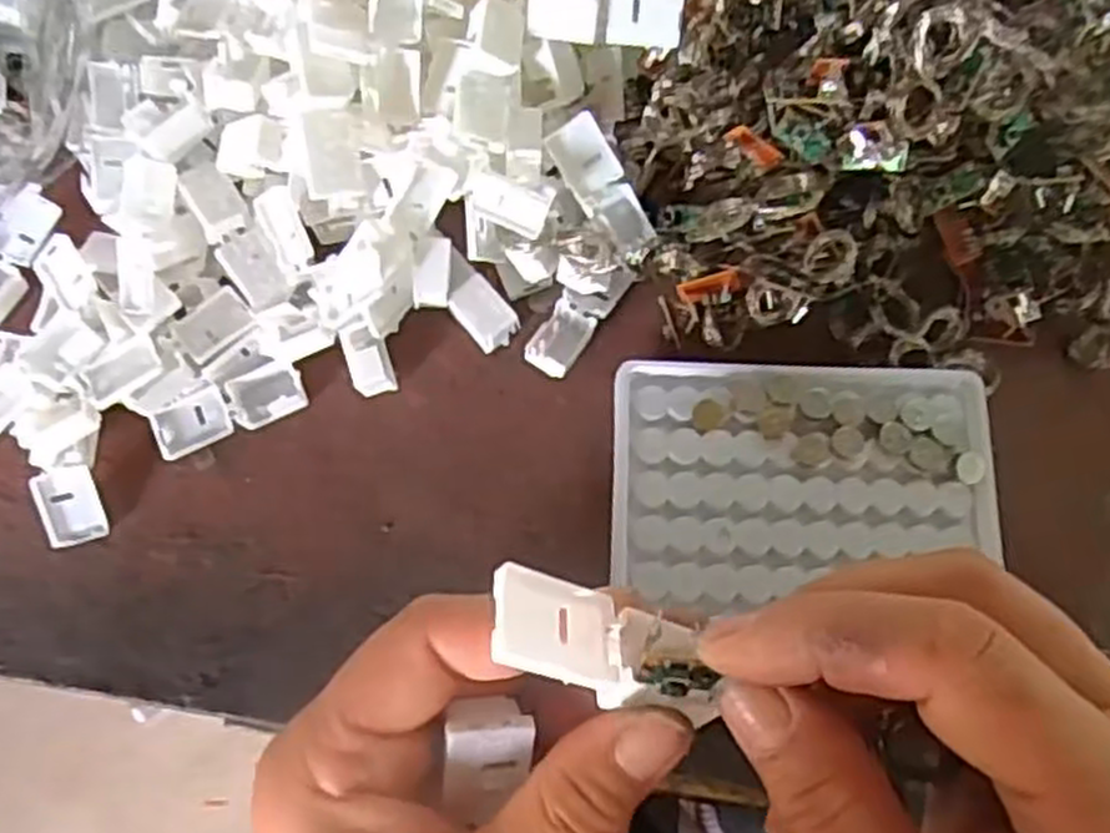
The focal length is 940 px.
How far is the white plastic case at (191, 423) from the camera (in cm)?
35.0
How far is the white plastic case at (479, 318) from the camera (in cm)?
36.2
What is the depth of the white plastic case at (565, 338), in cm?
36.0
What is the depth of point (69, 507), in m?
0.338
